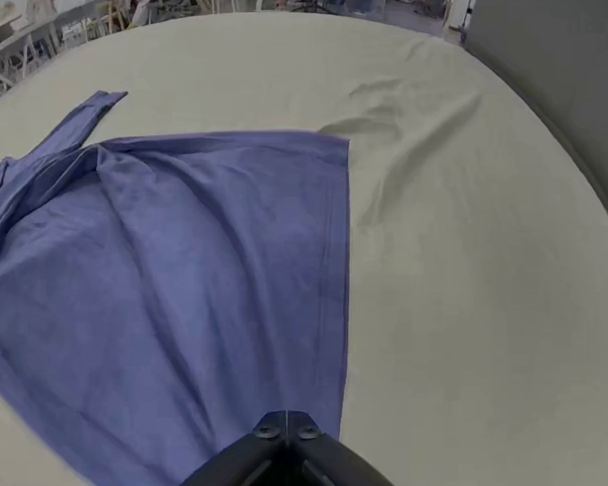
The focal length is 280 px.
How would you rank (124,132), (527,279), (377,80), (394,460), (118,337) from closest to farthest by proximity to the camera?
(394,460) → (118,337) → (527,279) → (124,132) → (377,80)

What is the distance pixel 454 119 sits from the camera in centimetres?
39.7

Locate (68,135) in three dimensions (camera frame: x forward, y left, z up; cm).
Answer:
(32.8, 35.9, 18.9)

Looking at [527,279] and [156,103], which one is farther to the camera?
[156,103]

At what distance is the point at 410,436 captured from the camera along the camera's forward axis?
0.14 m

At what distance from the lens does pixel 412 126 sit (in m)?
0.36

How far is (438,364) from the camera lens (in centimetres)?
17.1

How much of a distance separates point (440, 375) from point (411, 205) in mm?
155

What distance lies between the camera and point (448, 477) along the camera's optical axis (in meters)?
0.12

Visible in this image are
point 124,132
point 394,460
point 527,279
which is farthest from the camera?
point 124,132

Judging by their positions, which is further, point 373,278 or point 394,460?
point 373,278

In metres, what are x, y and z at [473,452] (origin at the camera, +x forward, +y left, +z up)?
(0.134, -0.119, -0.134)

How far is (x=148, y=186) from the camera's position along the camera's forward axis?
25.2cm

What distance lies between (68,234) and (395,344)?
29.9 cm

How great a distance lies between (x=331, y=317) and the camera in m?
0.19

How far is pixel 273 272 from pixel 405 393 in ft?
0.41

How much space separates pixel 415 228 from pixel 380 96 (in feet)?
0.90

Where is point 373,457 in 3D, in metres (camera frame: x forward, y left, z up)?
(0.134, -0.044, -0.126)

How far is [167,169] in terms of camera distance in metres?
0.27

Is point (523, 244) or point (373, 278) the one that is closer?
point (373, 278)

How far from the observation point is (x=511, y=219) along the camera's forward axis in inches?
10.68

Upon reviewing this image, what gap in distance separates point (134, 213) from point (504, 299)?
342mm

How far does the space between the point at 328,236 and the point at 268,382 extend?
12.0 centimetres
